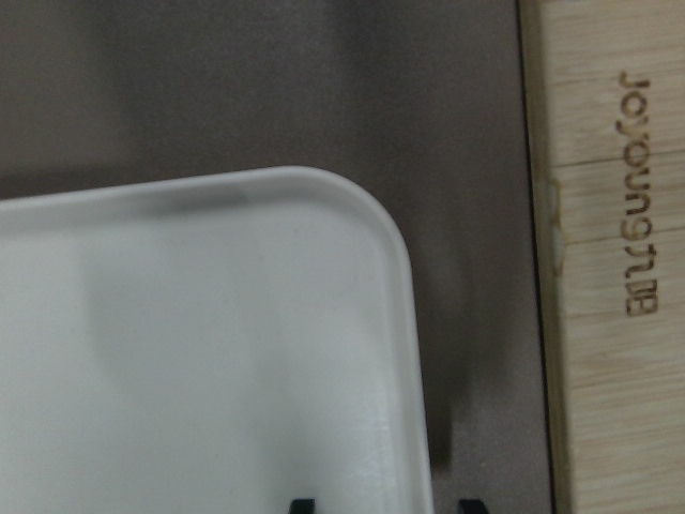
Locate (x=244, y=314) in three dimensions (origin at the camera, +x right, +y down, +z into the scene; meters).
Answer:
(-0.032, 0.019, 0.159)

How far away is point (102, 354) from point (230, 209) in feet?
0.208

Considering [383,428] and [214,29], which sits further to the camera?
[383,428]

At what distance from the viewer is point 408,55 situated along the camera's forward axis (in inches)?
5.89

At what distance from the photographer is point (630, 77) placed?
0.137m

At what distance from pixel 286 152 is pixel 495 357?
0.313 feet

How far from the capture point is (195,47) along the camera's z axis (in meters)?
0.147

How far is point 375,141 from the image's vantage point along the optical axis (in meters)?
0.153

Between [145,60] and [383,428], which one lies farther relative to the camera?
[383,428]

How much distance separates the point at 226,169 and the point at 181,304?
0.045 m

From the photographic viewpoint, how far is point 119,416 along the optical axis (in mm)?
163

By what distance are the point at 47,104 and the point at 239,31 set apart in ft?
0.201

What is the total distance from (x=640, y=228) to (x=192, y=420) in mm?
152

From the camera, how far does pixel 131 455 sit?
16.5 cm

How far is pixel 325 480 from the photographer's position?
0.169 m

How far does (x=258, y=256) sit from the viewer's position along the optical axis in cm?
15.7

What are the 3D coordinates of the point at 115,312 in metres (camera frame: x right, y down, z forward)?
(-0.073, 0.018, 0.158)

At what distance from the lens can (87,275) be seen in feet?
0.511

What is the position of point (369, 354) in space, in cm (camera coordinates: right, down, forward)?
(0.9, 3.3, 16.3)

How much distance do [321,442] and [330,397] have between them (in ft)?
0.053
